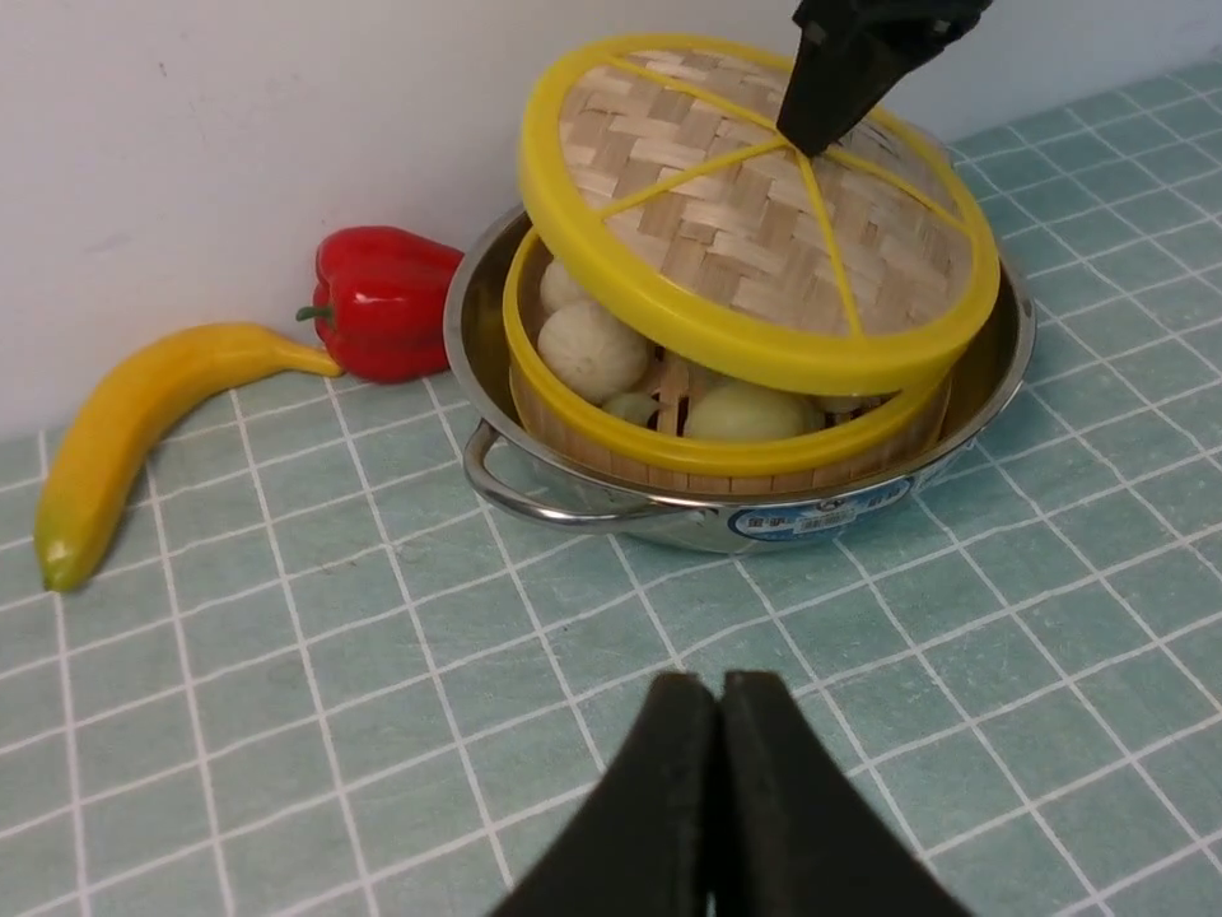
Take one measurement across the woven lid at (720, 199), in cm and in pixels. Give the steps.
Physical size ≈ 20.4 cm
Edges: (531, 99), (973, 334)
Apparent size = √((973 - 531)² + (334 - 99)²) = 501 px
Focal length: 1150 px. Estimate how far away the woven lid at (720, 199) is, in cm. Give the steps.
Depth = focal length · physical size / apparent size = 1150 · 20.4 / 501 = 46.8 cm
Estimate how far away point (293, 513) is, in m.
0.55
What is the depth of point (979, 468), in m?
0.57
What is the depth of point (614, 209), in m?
0.43
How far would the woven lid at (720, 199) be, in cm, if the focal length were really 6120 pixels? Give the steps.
Depth = focal length · physical size / apparent size = 6120 · 20.4 / 501 = 249.2 cm
